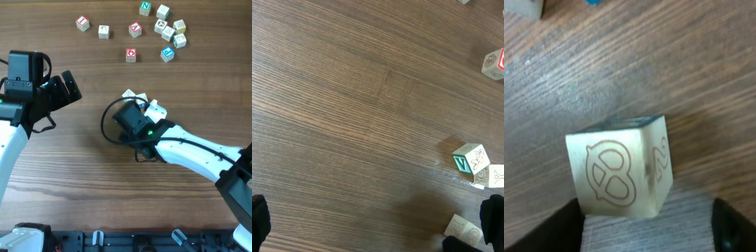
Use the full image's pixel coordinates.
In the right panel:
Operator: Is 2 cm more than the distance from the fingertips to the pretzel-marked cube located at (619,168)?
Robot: No
